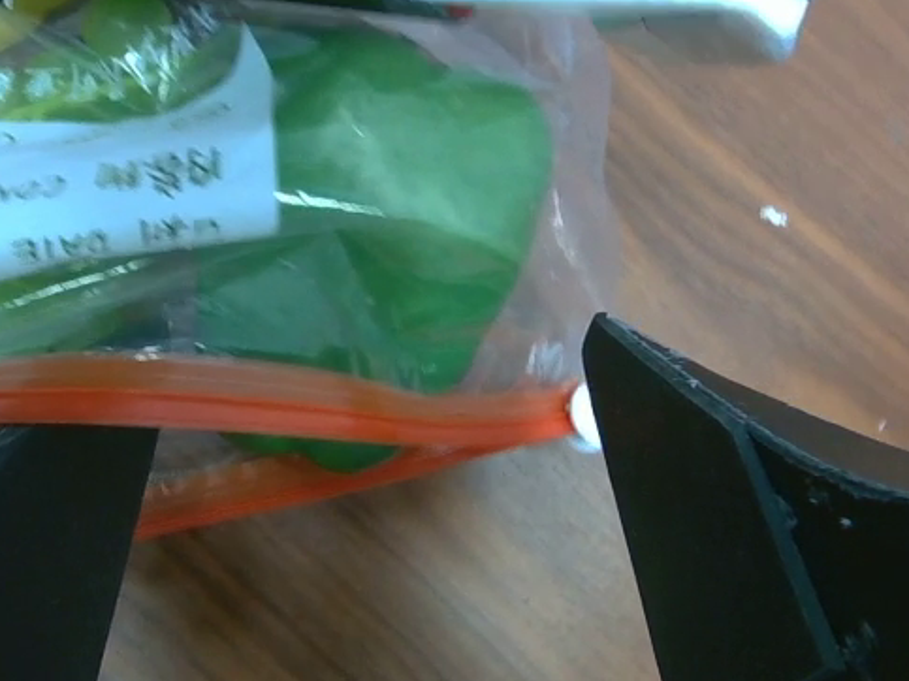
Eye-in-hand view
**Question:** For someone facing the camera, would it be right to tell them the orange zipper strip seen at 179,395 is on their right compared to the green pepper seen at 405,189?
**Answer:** yes

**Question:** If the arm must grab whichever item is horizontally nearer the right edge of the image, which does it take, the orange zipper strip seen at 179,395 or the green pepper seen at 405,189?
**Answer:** the green pepper

